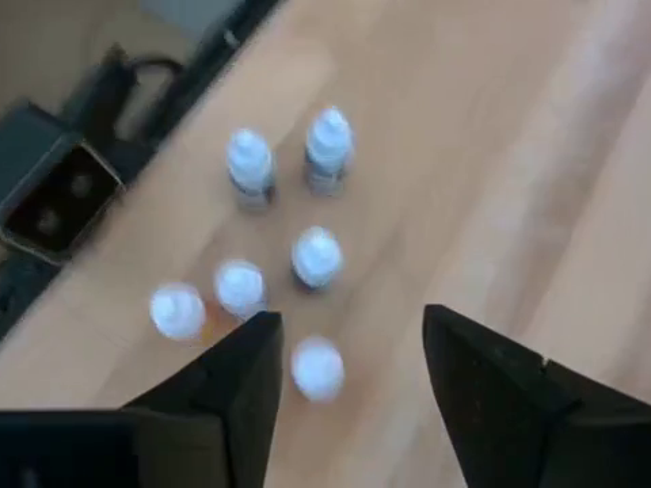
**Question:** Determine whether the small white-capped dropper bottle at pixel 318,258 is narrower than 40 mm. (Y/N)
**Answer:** Y

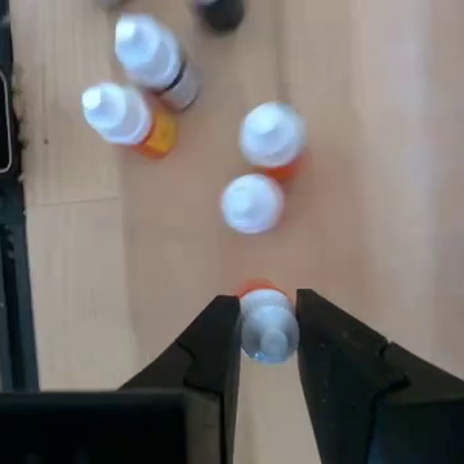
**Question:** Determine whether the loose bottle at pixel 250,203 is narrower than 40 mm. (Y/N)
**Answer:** Y

